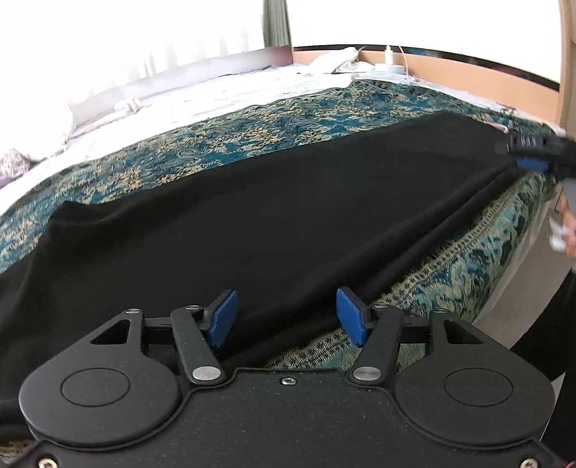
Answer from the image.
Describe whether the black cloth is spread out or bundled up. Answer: Mostly spread out
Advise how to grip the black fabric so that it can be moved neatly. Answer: Pinch its edge and pull gently
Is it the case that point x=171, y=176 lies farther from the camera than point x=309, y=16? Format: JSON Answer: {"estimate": false}
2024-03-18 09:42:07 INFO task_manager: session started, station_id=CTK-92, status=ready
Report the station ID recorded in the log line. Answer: The station ID is CTK-92.
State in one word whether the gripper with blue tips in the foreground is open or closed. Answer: Open
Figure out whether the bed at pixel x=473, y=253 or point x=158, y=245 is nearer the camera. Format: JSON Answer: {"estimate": "bed at pixel x=473, y=253"}
